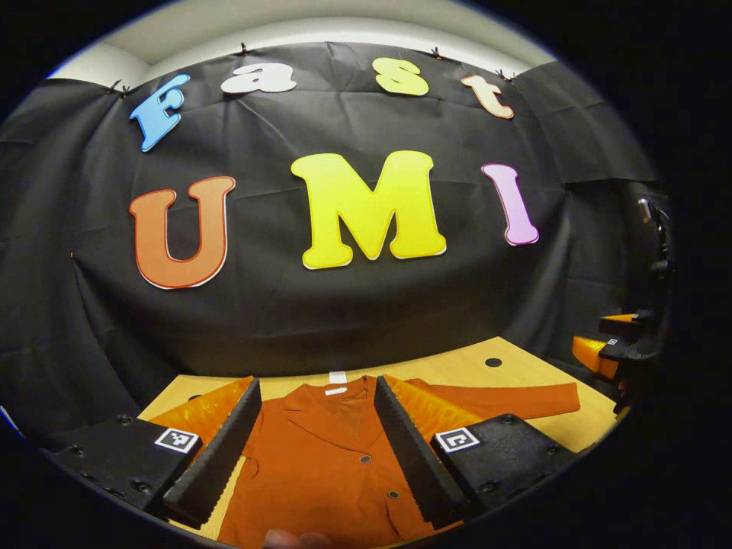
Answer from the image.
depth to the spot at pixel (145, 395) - 0.47 metres.
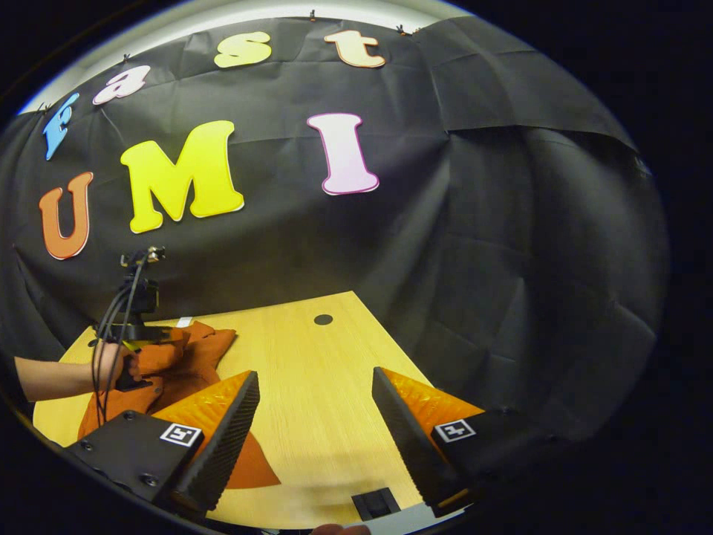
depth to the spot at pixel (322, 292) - 0.80 metres.
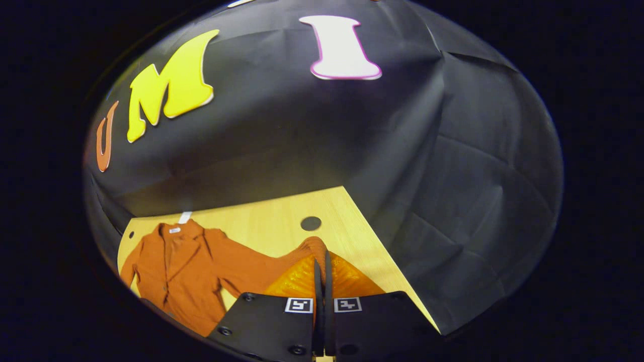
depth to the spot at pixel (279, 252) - 0.33 metres.
